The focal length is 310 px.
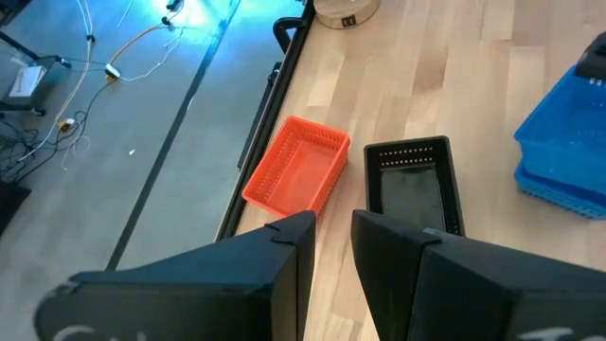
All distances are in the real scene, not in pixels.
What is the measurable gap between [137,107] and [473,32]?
2.27 meters

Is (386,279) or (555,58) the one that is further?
(555,58)

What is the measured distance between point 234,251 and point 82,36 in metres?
3.84

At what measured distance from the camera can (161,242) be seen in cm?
163.8

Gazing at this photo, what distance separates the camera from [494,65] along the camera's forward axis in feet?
1.64

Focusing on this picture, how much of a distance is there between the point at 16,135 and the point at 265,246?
10.720 ft

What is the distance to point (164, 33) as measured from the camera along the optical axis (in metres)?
2.52

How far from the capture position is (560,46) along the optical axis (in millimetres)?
476

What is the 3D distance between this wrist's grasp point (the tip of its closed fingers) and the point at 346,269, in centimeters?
35.9

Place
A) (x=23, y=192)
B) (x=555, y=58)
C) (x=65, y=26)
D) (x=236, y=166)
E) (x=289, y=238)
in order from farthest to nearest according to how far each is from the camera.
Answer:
(x=65, y=26)
(x=23, y=192)
(x=236, y=166)
(x=555, y=58)
(x=289, y=238)

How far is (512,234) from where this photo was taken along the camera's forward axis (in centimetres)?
39.3

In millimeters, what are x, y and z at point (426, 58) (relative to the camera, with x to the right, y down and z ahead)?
(217, -206, 549)

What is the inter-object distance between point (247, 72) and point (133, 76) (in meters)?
1.05

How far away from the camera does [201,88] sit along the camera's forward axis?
6.809 ft

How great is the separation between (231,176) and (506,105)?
55.60 inches

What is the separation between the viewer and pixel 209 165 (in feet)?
5.78

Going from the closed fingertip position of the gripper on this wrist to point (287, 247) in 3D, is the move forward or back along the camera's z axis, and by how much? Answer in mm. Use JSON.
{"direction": "back", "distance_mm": 45}

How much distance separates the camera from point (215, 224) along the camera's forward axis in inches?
62.14

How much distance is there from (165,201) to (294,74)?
141.6 centimetres

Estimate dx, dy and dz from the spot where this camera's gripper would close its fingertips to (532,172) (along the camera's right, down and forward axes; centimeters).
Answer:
(25.9, -1.9, 25.1)

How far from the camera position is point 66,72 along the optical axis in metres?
2.76

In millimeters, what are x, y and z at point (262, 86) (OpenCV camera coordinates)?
(-268, -535, 1906)

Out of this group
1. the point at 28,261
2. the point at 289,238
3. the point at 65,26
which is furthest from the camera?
the point at 65,26

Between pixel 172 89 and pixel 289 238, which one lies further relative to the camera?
pixel 172 89

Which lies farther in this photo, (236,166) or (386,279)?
(236,166)

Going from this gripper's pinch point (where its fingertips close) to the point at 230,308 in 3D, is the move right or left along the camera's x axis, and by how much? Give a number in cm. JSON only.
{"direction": "left", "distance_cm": 1.9}

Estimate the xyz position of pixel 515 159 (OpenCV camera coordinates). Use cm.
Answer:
(29.7, -1.9, 43.0)
